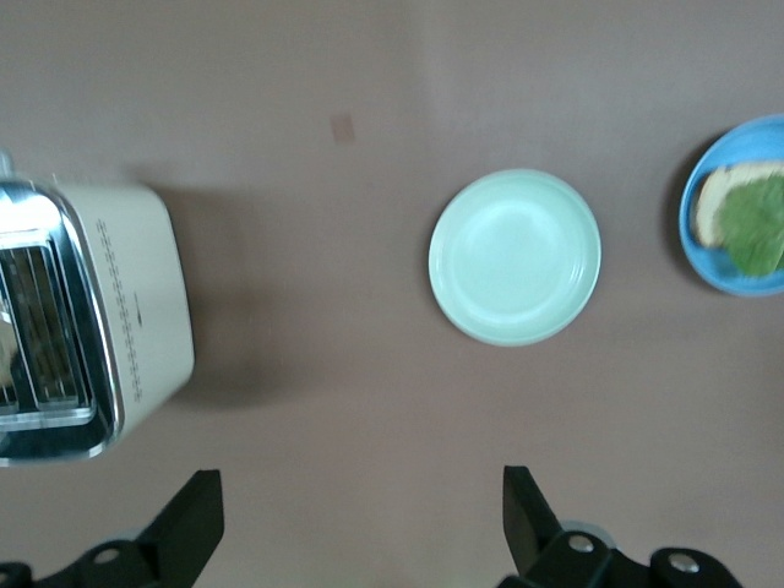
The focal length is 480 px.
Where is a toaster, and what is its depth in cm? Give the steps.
Pixel: (96, 342)
Edge pixels: (96, 186), (96, 455)
Span in the image = 455 - 186 = 269 px
Physical span ≈ 24.5 cm
Depth = focal length × physical span / span in the image = 480 × 24.5 / 269 = 43.7 cm
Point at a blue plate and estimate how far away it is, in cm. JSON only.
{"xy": [757, 140], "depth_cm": 53.7}
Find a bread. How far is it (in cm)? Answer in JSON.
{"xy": [730, 177], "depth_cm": 53.7}
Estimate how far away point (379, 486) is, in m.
0.633
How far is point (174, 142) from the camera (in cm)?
53.9
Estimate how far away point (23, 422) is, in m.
0.411
